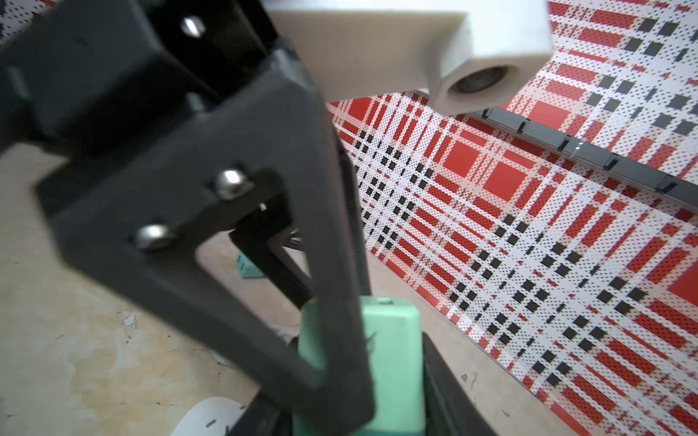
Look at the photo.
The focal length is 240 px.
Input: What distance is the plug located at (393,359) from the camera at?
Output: About 7.4 cm.
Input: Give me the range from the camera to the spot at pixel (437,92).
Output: About 8.3 cm.
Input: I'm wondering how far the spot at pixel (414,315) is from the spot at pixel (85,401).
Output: About 27.4 cm.
